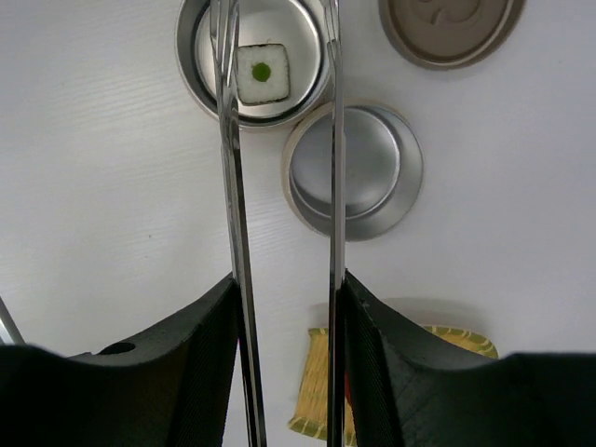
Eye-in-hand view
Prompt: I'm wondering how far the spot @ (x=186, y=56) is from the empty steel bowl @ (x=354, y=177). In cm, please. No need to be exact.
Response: That's roughly 17cm.

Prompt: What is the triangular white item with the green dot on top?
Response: The white item with the green dot is roughly square, not triangular.

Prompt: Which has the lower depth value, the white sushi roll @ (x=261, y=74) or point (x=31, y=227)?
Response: Closer: the white sushi roll @ (x=261, y=74)

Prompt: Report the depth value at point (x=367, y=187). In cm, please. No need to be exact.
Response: Close to 33cm.

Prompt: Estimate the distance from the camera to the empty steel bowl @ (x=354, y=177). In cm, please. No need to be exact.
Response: It's 33cm away.

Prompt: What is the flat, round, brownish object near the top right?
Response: A round lid

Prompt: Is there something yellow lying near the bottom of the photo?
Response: Yes, there is

